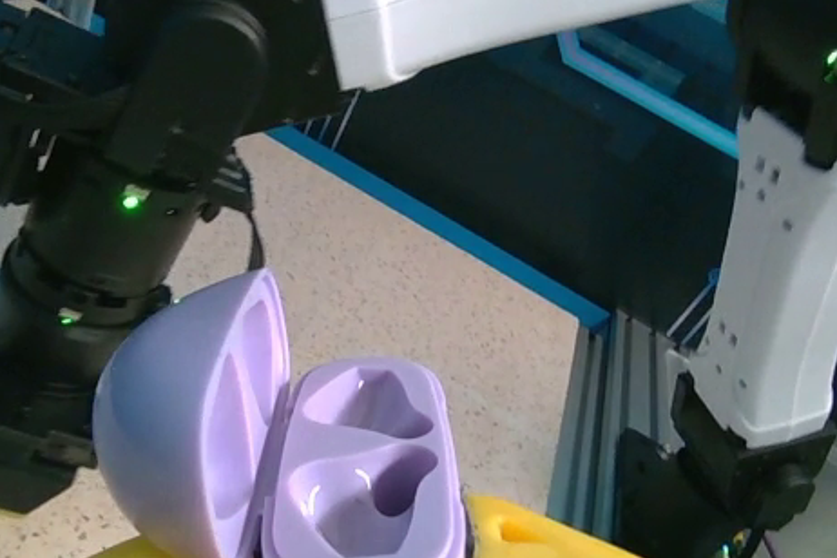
If arms enter from the left and right edges of the photo and the nearer arm always does the grasp, should the left arm take the lid?

yes

A vertical line starts at the photo's centre and slides sideways. To reach a side edge without ever crossing the lid, which way should it slide, right or left?

right

